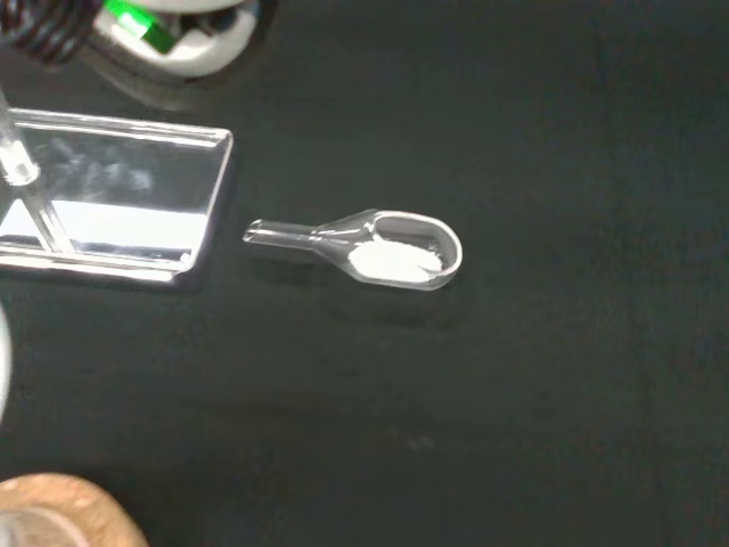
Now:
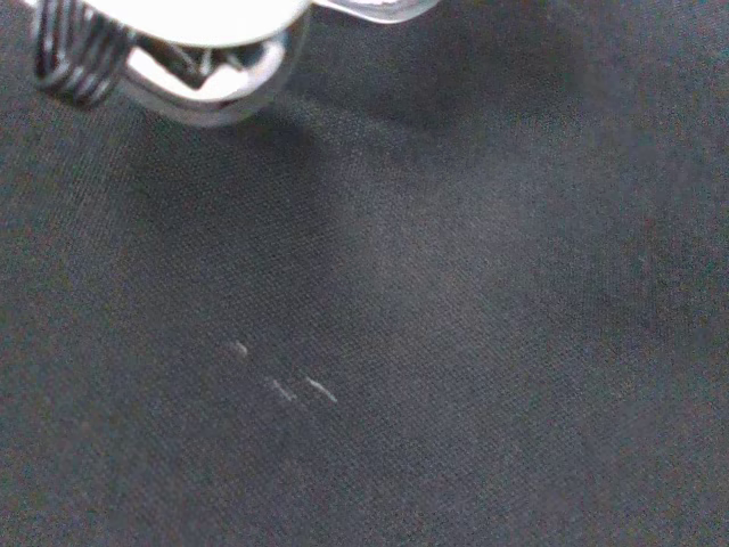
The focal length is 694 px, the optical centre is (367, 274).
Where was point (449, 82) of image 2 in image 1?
[466, 304]
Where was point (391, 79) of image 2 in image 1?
[441, 307]
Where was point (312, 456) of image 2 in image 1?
[433, 462]
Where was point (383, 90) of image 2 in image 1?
[439, 313]
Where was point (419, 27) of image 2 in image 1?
[450, 281]
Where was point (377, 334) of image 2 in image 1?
[451, 414]
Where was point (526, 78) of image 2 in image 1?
[501, 295]
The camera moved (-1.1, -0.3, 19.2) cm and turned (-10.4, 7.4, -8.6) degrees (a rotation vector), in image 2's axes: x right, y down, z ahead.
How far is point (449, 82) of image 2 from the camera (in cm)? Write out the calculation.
In image 1: (466, 304)
Lens distortion: small
Corrected for the turn = (466, 304) rotated by (10.4, -7.4, 8.6) degrees = (380, 186)
Parallax in y = 186 - 82 = 104 px
Pixels from centre = 186 - 274 = -88 px
Depth = (focal length * move down - pixels from centre * move ahead) / parallax = (694 * (-0.3) - (-88) * 19.2) / 104 = (-208.2 - (-1689.6)) / 104 = 1481.4 / 104 = 14.2 cm
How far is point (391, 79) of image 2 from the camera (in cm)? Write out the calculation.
In image 1: (441, 307)
Lens distortion: small
Corrected for the turn = (441, 307) rotated by (10.4, -7.4, 8.6) degrees = (355, 185)
Parallax in y = 185 - 79 = 106 px
Pixels from centre = 185 - 274 = -89 px
Depth = (focal length * move down - pixels from centre * move ahead) / parallax = (694 * (-0.3) - (-89) * 19.2) / 106 = (-208.2 - (-1708.8)) / 106 = 1500.6 / 106 = 14.2 cm
